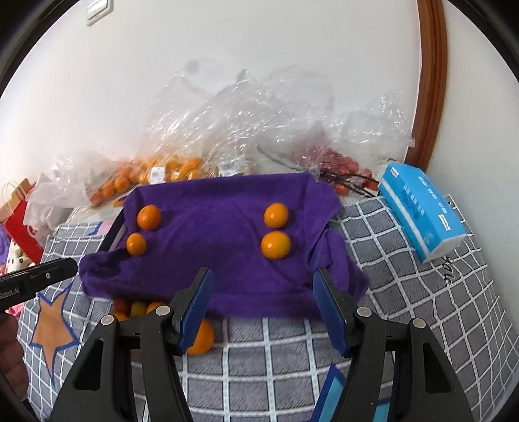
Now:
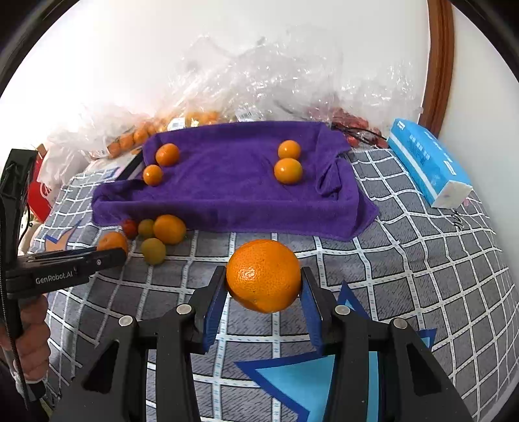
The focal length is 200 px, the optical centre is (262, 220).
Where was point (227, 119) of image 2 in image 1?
[209, 173]
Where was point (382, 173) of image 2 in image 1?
[374, 230]
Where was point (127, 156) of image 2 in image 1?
[109, 208]
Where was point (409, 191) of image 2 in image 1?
[401, 251]
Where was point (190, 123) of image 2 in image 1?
[171, 174]
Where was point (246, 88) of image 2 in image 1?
[227, 135]
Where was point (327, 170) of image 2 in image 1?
[317, 242]
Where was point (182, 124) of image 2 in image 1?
[162, 174]
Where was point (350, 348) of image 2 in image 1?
on the gripper
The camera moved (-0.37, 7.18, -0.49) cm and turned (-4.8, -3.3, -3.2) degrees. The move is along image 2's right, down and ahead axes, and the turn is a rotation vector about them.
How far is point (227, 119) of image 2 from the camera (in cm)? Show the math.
Match in image 1: (209, 173)
Lens distortion: too large to triangulate
Depth ≈ 33.7 cm
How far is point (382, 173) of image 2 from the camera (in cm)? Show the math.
Match in image 1: (374, 230)
Lens distortion: too large to triangulate
Depth ≈ 25.2 cm
